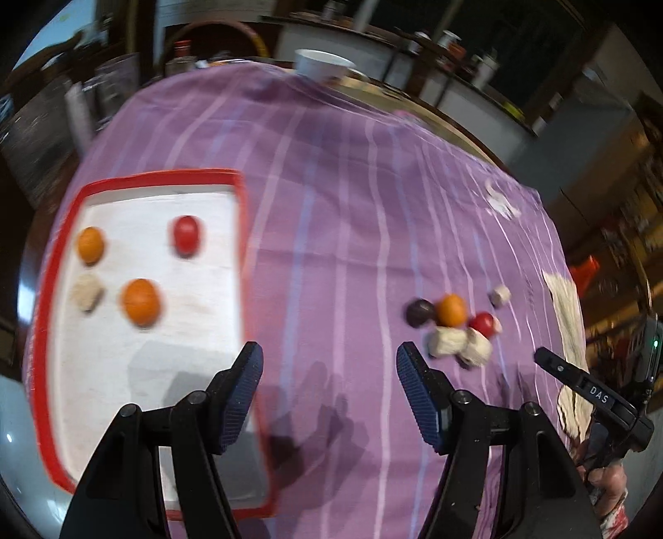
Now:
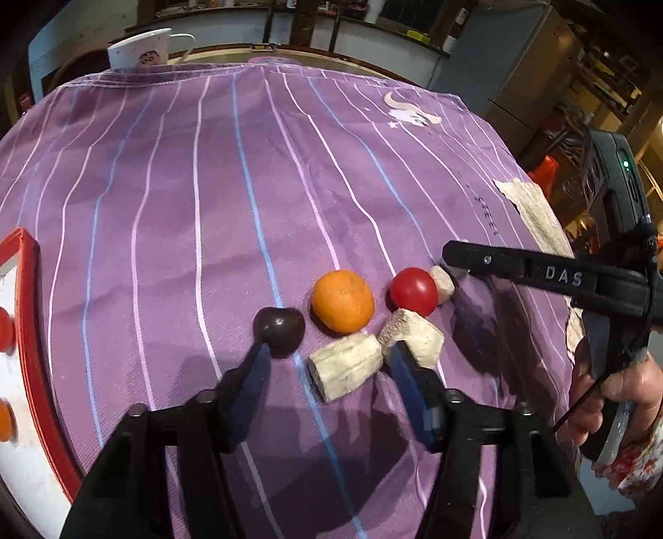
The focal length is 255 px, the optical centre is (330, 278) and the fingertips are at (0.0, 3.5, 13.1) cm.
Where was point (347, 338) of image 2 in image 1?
[450, 328]
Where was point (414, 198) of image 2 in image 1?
[491, 269]
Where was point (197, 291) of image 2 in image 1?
[380, 278]
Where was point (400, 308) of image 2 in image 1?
[472, 328]
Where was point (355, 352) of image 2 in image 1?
[457, 335]
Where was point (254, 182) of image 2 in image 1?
[411, 226]
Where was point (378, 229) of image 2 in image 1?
[470, 281]
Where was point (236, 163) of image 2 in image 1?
[399, 207]
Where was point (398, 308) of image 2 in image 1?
[471, 327]
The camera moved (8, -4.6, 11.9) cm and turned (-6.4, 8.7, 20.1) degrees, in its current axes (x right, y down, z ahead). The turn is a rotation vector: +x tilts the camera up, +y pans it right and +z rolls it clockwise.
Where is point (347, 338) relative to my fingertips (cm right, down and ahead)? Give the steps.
In image 1: (450, 328)
Lens distortion: small
Without the rotation = (450, 328) rotated by (6.4, -8.7, -20.1) degrees = (410, 263)
Disparity in y = 263 − 338 = -75 px
Pixels from centre = 263 − 278 = -15 px
Depth = (focal length × move down − pixels from centre × move ahead) ÷ disparity = (255 × (-4.6) − (-15) × 11.9) ÷ (-75) = (-1173 − (-178.5)) ÷ (-75) = -994.5 ÷ (-75) = 13.3 cm
Right of the camera = (x − centre x) × depth ÷ focal length = (347 − 330) × 13.3 ÷ 255 = 0.9 cm
Down from the camera = (y − centre y) × depth ÷ focal length = (338 − 278) × 13.3 ÷ 255 = 3.1 cm
Offset = (right, down, depth) − fingertips = (0.9, 3.1, 13.3) − (0.0, 3.5, 13.1) = (0.9, -0.4, 0.2) cm
Is that point where the fingertips would close? yes
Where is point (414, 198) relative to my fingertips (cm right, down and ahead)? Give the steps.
In image 1: (491, 269)
Lens distortion: too large to triangulate
Depth by eye ≈ 22.0 cm
Right of the camera ≈ 7.8 cm
Down from the camera ≈ -7.5 cm
Offset = (right, down, depth) − fingertips = (7.8, -7.5, 22.0) − (0.0, 3.5, 13.1) = (7.8, -11.0, 8.9) cm
Is that point where the fingertips would close? no
